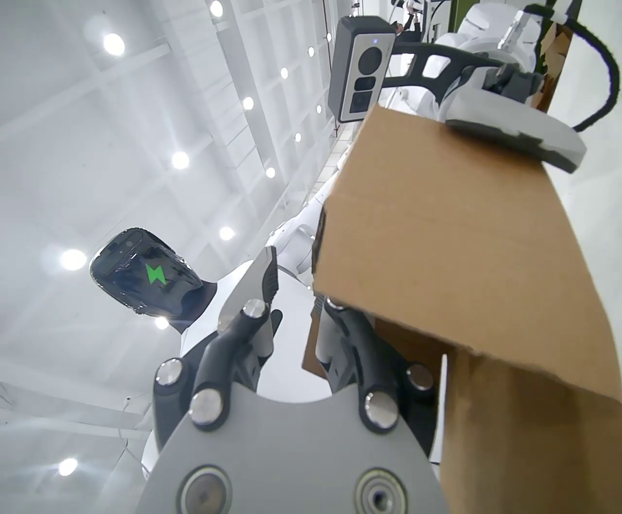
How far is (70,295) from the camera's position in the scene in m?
2.867

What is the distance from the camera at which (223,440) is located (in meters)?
0.052

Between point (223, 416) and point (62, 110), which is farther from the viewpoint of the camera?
point (62, 110)

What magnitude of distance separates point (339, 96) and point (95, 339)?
453.9 centimetres

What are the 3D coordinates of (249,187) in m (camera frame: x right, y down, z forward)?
(-1.198, -1.275, 4.869)

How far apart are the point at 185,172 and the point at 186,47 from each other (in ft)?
6.215

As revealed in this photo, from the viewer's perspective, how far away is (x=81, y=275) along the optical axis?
9.694 feet

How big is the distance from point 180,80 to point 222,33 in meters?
1.154

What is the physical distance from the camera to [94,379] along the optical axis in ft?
10.566

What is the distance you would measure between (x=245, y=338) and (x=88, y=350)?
4.576 meters

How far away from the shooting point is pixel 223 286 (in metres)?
0.488

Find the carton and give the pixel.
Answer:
(447, 234)

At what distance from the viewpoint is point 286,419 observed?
55mm

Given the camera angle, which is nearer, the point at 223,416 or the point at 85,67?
the point at 223,416

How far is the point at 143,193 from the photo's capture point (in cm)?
348.2

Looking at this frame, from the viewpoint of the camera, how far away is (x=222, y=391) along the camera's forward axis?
6.0 centimetres

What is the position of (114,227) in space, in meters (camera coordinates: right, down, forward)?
(-2.793, -0.298, 3.272)
